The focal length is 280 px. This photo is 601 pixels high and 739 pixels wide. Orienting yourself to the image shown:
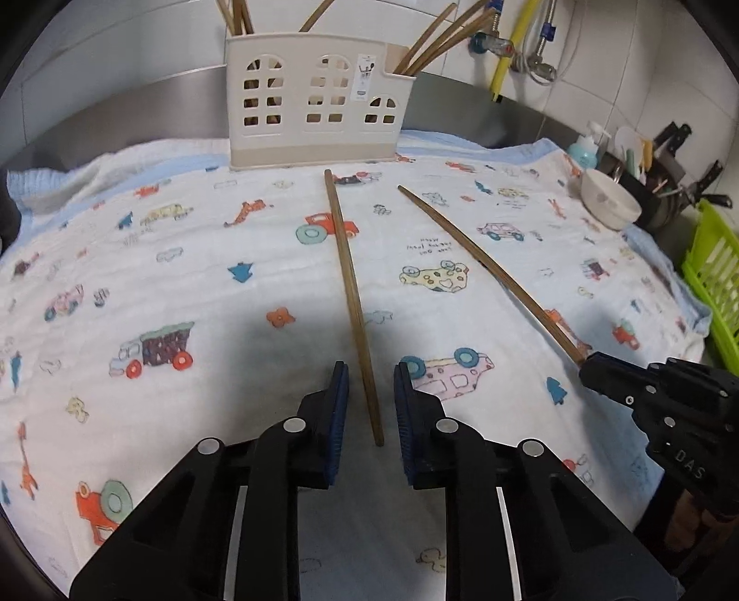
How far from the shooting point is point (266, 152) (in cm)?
24.3

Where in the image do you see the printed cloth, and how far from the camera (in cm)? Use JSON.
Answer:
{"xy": [185, 259], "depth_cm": 15.6}

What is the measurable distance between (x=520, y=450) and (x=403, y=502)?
56mm

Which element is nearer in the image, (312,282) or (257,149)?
(312,282)

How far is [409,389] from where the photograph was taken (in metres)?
0.100

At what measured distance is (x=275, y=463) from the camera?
60 mm

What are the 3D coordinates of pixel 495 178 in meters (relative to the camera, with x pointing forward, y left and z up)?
(0.337, -0.168, 0.164)

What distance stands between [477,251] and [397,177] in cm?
12.7

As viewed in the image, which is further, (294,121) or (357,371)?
(294,121)

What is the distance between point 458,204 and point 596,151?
41.4 centimetres

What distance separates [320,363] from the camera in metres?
0.129

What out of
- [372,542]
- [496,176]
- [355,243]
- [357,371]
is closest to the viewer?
[372,542]

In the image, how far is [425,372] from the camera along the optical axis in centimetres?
13.4

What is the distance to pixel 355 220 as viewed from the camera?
0.208m

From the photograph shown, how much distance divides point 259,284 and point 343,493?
117 mm

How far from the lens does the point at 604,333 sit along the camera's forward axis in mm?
175

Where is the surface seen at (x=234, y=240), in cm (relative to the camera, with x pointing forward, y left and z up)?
(17.4, 9.3, 4.0)

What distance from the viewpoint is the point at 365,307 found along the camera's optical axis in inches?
6.09
